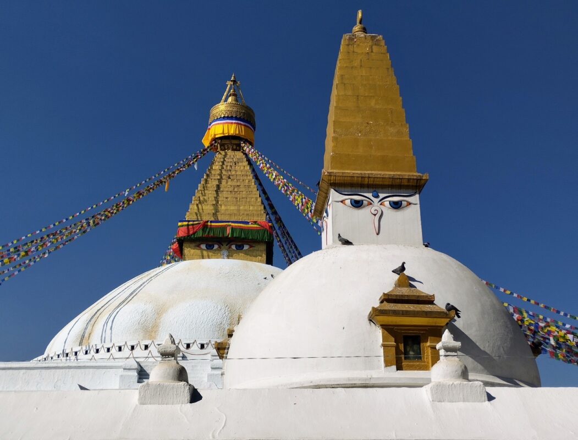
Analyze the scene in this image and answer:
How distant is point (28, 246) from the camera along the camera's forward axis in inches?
550

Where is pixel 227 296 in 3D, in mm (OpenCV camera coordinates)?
(-1540, 1919, 15633)

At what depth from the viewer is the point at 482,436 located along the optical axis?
533 centimetres

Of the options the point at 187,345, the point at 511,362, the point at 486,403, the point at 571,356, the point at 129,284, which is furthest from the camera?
the point at 129,284

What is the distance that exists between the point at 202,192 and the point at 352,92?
11.8 metres

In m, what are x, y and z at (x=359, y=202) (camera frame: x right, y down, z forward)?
(1.03, -0.26, 9.18)

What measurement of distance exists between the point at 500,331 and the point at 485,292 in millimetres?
660

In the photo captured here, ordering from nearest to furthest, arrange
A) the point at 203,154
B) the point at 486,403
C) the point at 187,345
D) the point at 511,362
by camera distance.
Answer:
the point at 486,403 → the point at 511,362 → the point at 187,345 → the point at 203,154

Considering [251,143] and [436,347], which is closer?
[436,347]

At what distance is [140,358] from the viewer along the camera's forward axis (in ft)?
46.9

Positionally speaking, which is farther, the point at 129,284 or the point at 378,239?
the point at 129,284

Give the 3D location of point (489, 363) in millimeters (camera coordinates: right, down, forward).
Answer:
(2267, 1624, 7059)

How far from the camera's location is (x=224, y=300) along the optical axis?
15484mm

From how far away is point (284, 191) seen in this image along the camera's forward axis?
17.4 meters

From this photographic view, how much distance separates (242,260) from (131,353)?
5.54m

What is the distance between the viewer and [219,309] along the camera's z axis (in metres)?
15.2

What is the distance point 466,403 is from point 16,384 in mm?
10684

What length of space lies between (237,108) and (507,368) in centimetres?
1771

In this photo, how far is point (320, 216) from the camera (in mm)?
10242

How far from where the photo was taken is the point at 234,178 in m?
21.4

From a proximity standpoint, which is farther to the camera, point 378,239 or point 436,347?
point 378,239

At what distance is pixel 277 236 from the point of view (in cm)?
2116

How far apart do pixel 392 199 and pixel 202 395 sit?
15.2ft
